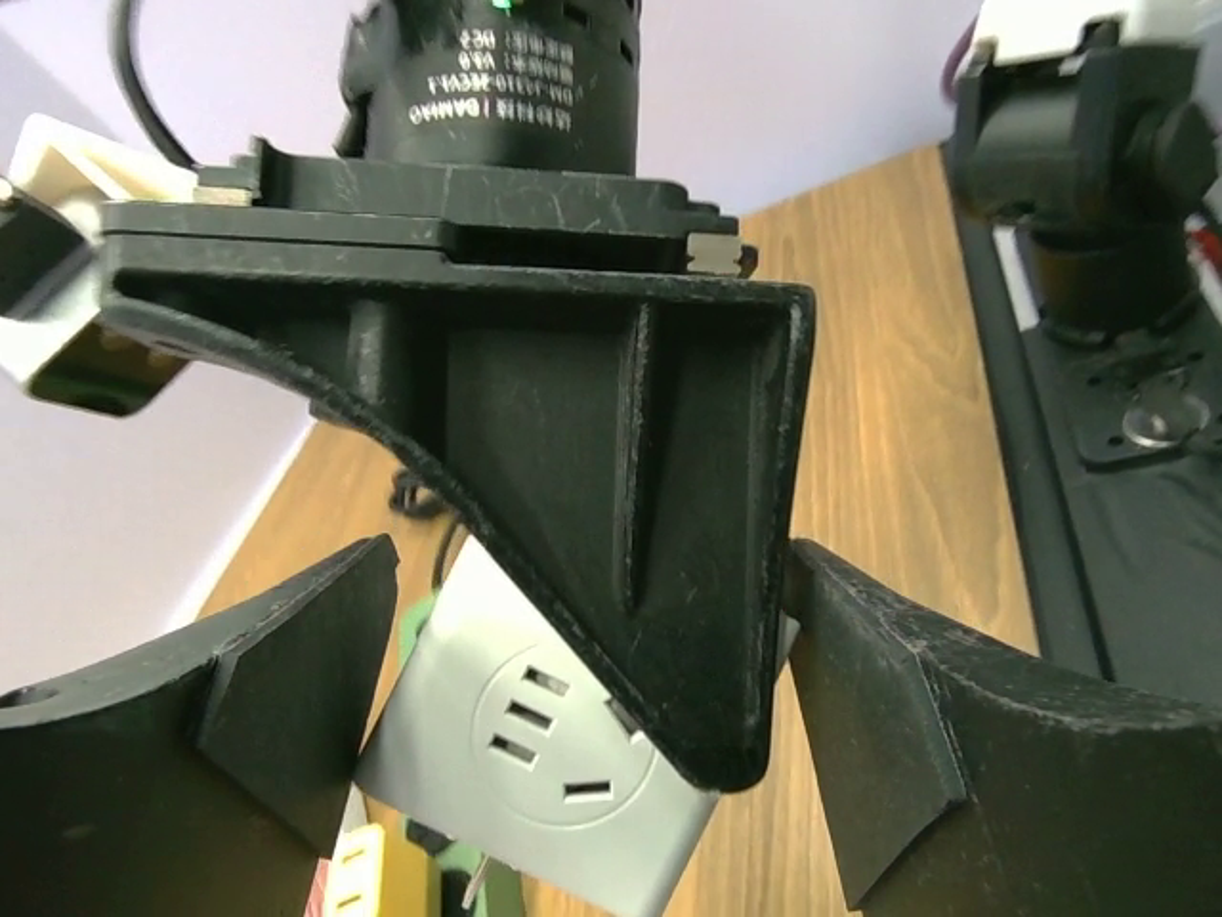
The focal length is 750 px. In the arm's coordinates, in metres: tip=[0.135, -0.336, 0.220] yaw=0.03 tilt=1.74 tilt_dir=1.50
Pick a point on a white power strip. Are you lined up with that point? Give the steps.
White power strip: pixel (503, 746)
Where the gripper would land, going straight down: (587, 550)
Offset right in the image: about -0.016 m
Offset up in the image: about -0.037 m
Image right, in the arm's axes = (cos(yaw), sin(yaw)) = (cos(0.03), sin(0.03)) = (1.000, 0.030)
Image up, in the arm's axes = (-sin(yaw), cos(yaw)) = (-0.030, 1.000)
Move = offset right * image right + offset up * image up = -0.016 * (1.000, 0.030) + (-0.037) * (-0.030, 1.000) = (-0.015, -0.037) m
Goal = tip + move = (0.135, -0.336) + (-0.015, -0.037) = (0.120, -0.373) m
Length of the move = sqrt((-0.015)^2 + (-0.037)^2) = 0.040 m
Lined up (within 0.02 m)? 0.040 >= 0.02, so no
